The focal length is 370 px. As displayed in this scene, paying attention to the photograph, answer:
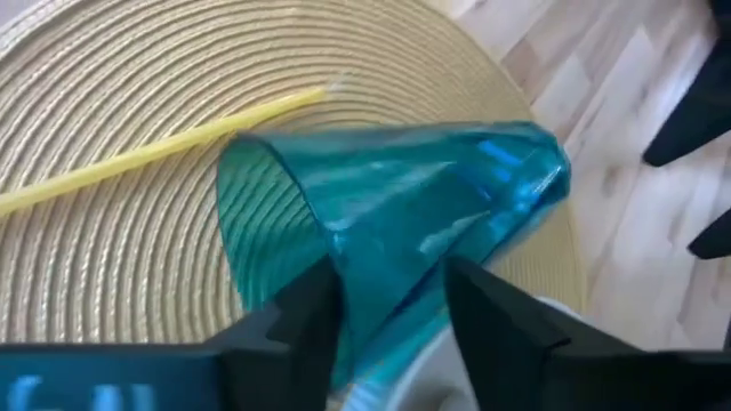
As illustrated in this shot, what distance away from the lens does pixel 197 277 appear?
0.163 meters

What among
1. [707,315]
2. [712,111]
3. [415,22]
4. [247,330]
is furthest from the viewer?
[707,315]

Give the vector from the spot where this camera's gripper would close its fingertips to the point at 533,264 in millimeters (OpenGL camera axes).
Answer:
(112, -22, -161)

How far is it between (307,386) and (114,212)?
13.1cm

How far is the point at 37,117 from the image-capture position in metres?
0.143

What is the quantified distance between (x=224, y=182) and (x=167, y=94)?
4.8cm

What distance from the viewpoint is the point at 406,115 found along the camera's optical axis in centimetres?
23.0

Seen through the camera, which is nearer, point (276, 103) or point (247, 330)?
point (247, 330)

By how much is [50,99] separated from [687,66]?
24.37 inches

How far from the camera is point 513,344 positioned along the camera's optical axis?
0.223ft

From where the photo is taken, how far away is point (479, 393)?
84 mm

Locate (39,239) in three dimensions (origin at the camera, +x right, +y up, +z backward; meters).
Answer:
(-0.124, -0.012, -0.138)

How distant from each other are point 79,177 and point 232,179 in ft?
0.190

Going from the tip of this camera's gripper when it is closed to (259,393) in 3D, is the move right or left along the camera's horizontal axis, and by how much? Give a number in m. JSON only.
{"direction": "left", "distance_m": 0.023}

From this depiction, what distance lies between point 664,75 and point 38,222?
0.564 meters

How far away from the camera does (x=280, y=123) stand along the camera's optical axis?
0.624 feet

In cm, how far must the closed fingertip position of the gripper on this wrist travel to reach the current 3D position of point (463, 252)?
2.0

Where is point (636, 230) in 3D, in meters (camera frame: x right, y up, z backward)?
(0.256, -0.020, -0.348)

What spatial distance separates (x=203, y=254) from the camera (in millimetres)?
165

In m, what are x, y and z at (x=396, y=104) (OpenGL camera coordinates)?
(0.018, 0.064, -0.228)

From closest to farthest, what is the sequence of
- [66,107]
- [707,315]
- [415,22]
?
[66,107]
[415,22]
[707,315]

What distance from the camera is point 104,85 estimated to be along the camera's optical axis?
0.510ft

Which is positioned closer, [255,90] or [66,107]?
[66,107]

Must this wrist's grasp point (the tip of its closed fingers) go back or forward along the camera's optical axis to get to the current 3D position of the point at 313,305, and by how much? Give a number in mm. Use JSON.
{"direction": "back", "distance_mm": 38}

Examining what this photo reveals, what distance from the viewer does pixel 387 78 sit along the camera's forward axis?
227 millimetres

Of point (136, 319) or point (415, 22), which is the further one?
point (415, 22)

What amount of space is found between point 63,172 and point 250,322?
0.132 meters
